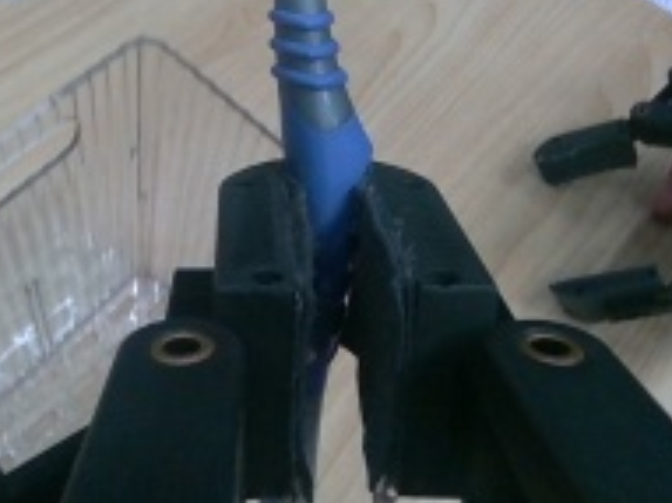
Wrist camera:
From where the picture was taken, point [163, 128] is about 22.3 centimeters away.
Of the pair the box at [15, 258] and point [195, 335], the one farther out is the box at [15, 258].
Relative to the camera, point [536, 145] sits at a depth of 37.3 centimeters.
